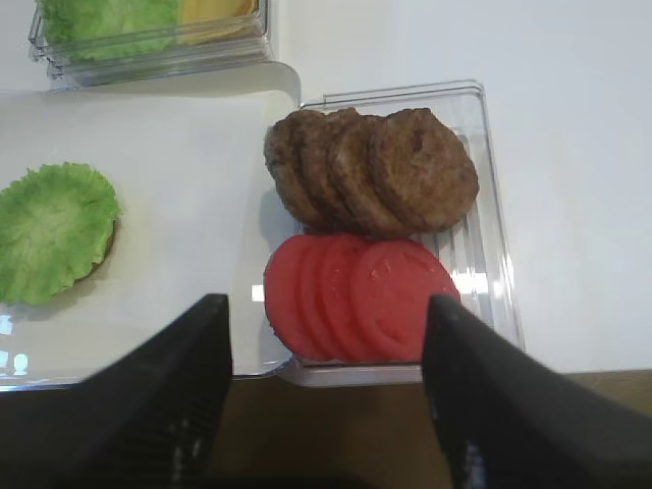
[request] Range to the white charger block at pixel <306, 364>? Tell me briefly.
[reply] This photo doesn't show any white charger block.
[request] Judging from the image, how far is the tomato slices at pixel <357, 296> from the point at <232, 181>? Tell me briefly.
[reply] Somewhere around 15.9 cm.
